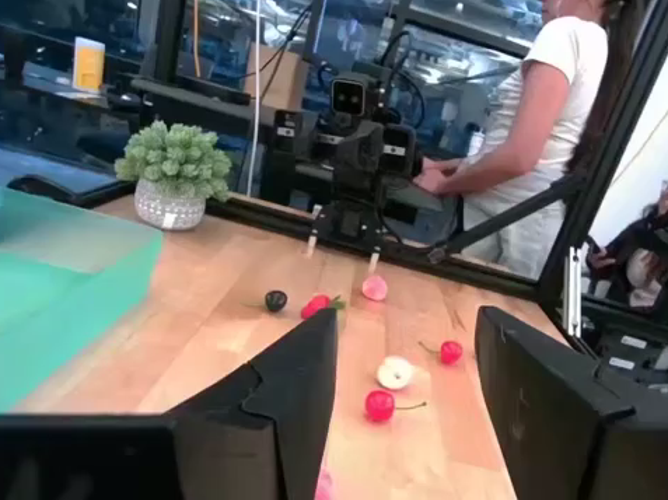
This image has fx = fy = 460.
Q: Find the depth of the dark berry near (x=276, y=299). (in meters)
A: 0.504 meters.
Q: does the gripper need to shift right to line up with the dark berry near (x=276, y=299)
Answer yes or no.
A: No.
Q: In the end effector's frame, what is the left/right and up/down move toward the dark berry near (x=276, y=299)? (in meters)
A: Left by 0.111 meters and down by 0.165 meters.
